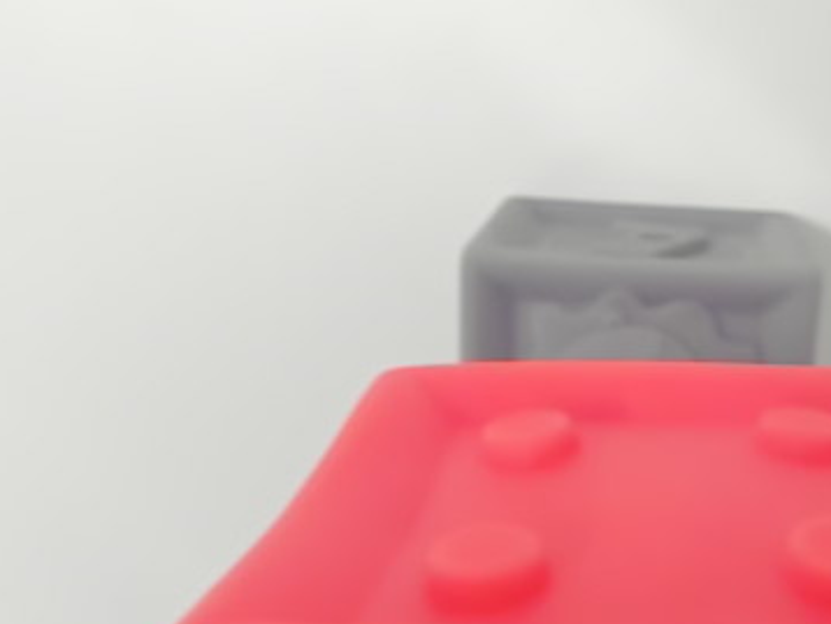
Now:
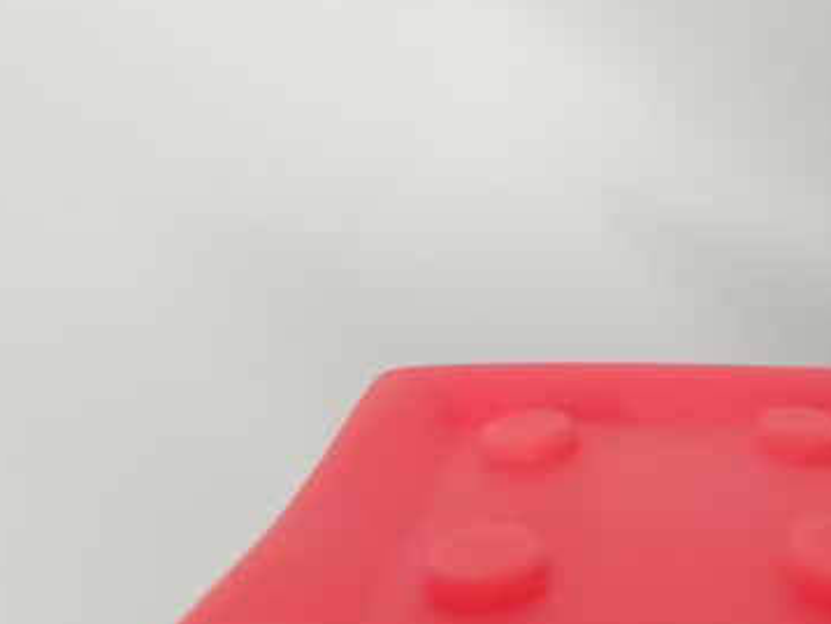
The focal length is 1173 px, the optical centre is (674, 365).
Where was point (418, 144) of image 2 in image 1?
out of view
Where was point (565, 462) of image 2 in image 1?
moved
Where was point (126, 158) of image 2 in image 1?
out of view
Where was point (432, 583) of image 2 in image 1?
on the gripper
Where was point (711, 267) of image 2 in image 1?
out of view
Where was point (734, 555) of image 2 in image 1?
moved
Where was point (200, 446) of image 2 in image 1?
out of view
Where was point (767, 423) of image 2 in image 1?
moved
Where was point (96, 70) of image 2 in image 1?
out of view
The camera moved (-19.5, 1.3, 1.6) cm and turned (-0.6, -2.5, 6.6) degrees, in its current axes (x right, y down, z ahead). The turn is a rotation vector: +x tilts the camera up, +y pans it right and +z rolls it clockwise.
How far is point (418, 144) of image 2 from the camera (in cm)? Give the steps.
In image 1: out of view, so can't triangulate
Estimated depth ≈ 21.2 cm
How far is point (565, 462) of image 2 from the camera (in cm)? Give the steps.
In image 1: it moved, so can't triangulate
Estimated depth ≈ 9.0 cm
